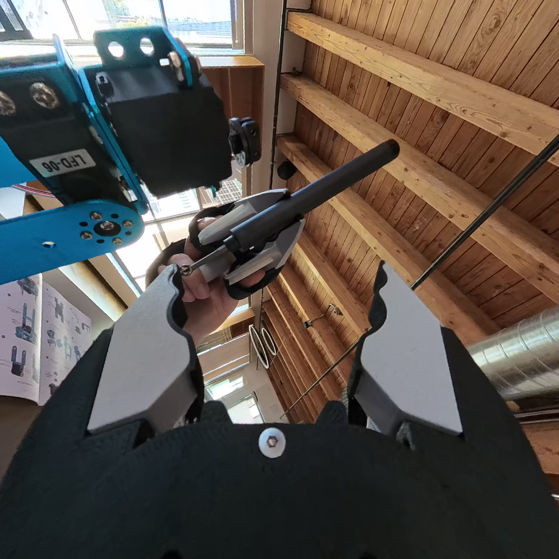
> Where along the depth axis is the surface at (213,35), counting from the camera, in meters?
2.558 meters
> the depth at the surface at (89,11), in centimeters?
212.2 centimeters
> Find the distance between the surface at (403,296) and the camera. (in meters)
0.098 meters
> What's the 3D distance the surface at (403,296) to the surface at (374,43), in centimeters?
271.0 centimeters
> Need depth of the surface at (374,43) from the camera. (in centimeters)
188.6 centimeters
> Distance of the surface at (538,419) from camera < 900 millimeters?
No
